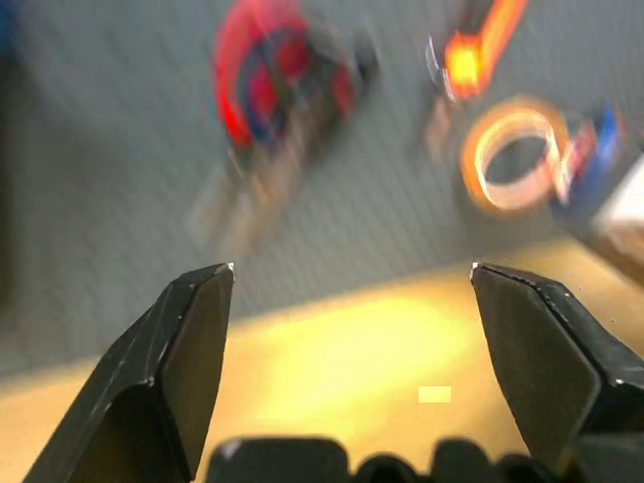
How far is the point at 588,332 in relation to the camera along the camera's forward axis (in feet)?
0.222

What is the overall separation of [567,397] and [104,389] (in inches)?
2.99

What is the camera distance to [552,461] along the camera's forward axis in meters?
0.071

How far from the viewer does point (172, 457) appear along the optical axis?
0.067m

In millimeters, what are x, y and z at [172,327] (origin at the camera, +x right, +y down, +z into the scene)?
(-26, 15, 69)

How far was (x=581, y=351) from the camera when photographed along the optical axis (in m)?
0.065

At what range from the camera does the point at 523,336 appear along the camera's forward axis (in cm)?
8.1

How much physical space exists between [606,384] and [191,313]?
69mm

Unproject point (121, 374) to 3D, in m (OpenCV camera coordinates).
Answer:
(-0.031, 0.021, 0.061)

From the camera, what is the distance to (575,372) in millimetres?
66

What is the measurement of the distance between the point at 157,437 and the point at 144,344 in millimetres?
15

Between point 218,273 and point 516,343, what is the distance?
68 millimetres

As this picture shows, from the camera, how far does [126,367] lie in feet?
0.204

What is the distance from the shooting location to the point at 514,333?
0.085 metres

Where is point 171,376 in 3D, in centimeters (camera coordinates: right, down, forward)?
(-2.5, 2.2, 6.4)

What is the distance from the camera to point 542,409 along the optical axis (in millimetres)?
75
